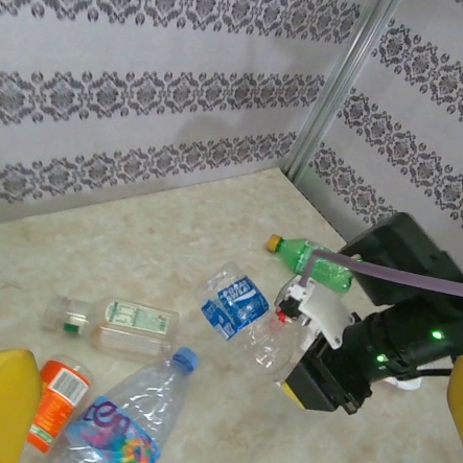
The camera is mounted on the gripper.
the blue-capped bottle @ x=123, y=430 alignment move from the gripper's centerline ... left: 5 inches and down: 12 inches
forward gap from the fingertips along the tool axis to the blue-capped bottle @ x=123, y=430 ... 9 inches
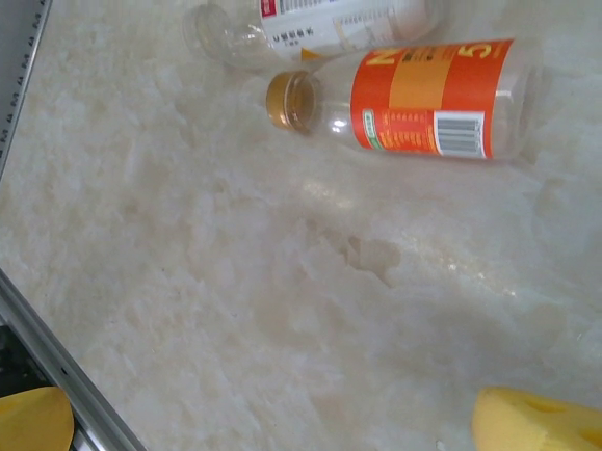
the white label @ x=316, y=26 alignment move from the gripper's centerline ... right: 1 inch and up: 4 inches
forward gap from the fingertips along the tool axis to the white-labelled bottle @ x=240, y=42 ... 13 inches
